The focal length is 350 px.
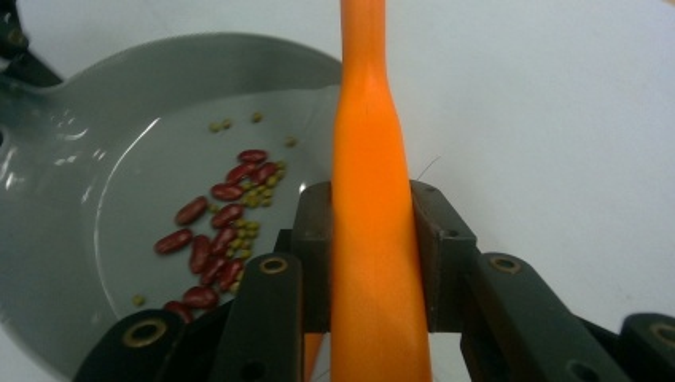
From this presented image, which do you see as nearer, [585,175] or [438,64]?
[585,175]

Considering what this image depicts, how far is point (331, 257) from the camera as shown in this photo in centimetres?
7.9

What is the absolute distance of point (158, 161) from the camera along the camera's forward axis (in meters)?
0.19

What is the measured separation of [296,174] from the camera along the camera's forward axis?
181mm

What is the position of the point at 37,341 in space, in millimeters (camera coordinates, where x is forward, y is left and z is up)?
(120, 105, -53)

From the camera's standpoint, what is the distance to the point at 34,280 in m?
0.13

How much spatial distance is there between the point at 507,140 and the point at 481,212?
49 millimetres

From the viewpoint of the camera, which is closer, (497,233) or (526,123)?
(497,233)

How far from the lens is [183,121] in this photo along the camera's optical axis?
20.0 centimetres

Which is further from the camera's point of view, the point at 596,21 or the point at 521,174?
the point at 596,21

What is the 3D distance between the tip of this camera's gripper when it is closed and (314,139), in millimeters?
89

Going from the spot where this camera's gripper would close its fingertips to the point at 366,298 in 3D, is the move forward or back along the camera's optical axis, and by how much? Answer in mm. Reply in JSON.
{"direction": "back", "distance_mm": 35}

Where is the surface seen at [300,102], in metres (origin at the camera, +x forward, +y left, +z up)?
(0.205, 0.022, 0.052)

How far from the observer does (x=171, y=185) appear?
0.18m

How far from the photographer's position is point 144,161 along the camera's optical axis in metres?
0.19

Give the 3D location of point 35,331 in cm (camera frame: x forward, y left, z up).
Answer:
(12.2, 10.7, -5.0)

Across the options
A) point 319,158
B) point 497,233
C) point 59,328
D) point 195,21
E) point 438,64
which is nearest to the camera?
point 59,328

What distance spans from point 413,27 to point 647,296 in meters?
0.20

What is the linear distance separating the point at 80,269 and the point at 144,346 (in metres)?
0.13

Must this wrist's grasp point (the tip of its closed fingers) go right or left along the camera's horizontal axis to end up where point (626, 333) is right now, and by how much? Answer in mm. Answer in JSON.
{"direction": "right", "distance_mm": 40}

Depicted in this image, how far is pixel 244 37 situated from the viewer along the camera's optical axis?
0.19 meters

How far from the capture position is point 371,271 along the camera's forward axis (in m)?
0.08

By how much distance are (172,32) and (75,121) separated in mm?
101

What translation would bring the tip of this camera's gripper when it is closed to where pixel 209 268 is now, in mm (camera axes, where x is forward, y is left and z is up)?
(41, 65, -28)

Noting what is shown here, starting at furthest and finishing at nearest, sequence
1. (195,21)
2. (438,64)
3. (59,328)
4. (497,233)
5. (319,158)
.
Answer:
1. (195,21)
2. (438,64)
3. (319,158)
4. (497,233)
5. (59,328)

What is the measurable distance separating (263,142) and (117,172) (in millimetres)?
79

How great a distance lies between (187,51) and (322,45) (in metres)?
0.09
